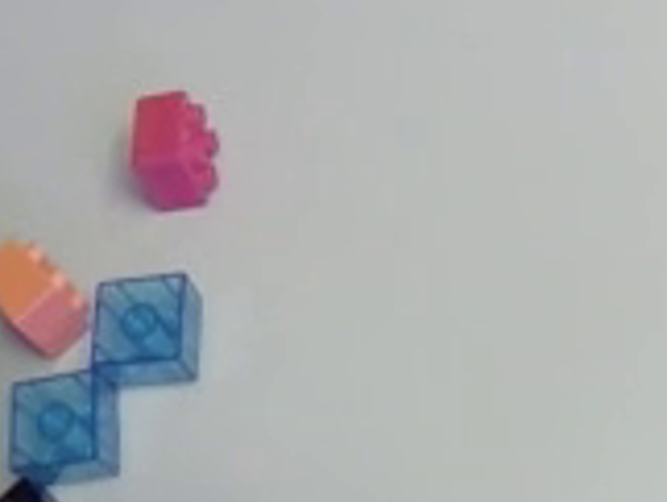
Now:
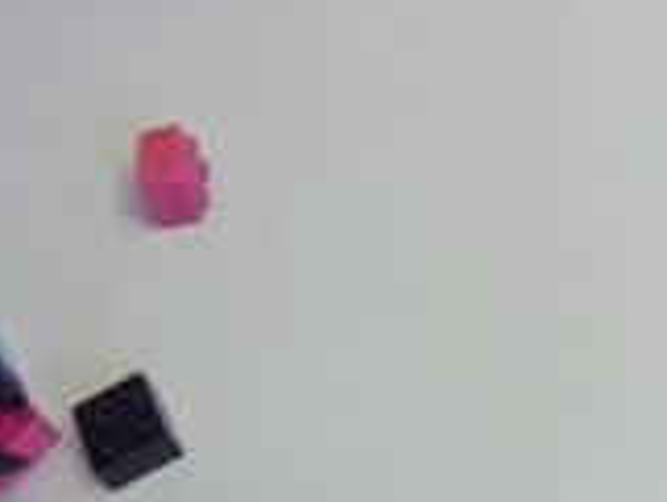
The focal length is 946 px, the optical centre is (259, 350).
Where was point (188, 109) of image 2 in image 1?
[192, 75]
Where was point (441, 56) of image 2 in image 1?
[496, 23]
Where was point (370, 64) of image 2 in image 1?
[413, 28]
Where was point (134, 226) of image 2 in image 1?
[131, 207]
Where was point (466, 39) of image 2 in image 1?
[525, 6]
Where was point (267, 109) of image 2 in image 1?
[291, 75]
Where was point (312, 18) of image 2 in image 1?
out of view
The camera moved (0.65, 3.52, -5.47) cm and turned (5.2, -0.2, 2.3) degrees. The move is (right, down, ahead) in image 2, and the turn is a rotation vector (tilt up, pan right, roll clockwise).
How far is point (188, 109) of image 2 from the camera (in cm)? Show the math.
Same point in image 1: (192, 75)
Lens distortion: too large to triangulate
Depth by eye ≈ 44.5 cm
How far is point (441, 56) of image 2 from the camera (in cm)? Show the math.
Same point in image 1: (496, 23)
Lens distortion: too large to triangulate
Depth by eye ≈ 41.6 cm
